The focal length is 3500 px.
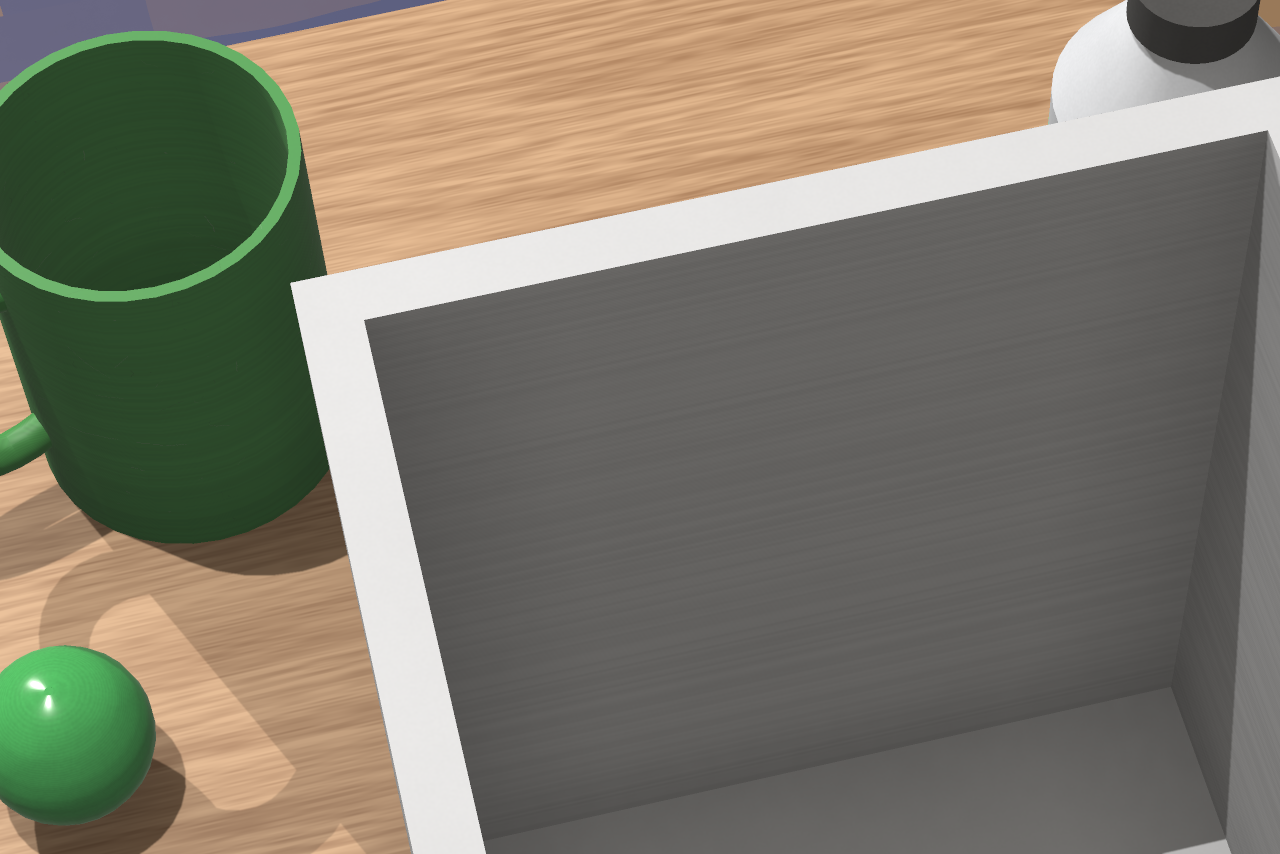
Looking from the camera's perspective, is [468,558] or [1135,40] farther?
[1135,40]

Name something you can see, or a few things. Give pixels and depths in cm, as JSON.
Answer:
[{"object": "ball", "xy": [72, 735], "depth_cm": 81.3}]

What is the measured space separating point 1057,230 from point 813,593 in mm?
127

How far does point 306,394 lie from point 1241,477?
24.4cm

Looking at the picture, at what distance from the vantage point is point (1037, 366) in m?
0.719

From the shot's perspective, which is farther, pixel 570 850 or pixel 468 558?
pixel 570 850

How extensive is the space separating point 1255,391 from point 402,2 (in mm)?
1523

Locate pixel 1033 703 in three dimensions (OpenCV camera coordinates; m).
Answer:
(0.094, 0.066, 0.841)

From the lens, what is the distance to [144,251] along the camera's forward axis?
35.82 inches

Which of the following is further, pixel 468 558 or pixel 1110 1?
pixel 1110 1

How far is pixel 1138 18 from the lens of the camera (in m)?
0.799

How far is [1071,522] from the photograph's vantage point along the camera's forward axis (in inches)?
30.47

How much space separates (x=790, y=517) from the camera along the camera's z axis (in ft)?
2.445

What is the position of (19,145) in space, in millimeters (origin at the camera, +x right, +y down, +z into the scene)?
(-150, -68, 848)

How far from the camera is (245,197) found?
2.911 feet

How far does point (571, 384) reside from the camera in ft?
2.250

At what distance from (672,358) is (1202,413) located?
5.13 inches

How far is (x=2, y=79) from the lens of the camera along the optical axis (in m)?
2.171
